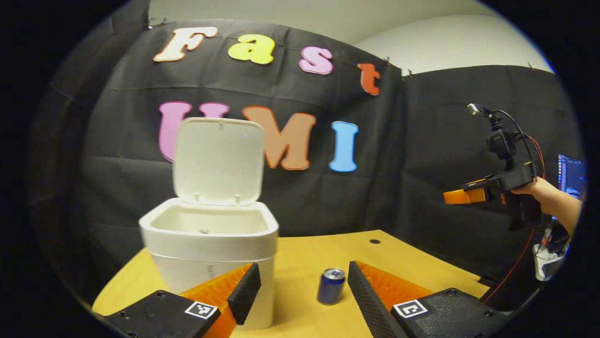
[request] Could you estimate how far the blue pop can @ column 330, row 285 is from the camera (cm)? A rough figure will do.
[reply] 33 centimetres
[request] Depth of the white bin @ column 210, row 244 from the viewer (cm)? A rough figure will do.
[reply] 19 centimetres
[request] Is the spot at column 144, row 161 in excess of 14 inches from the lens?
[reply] yes
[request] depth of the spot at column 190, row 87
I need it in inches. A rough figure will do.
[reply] 25 inches
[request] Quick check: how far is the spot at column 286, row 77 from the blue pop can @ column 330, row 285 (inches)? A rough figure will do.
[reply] 35 inches
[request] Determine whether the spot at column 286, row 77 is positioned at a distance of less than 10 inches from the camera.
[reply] no
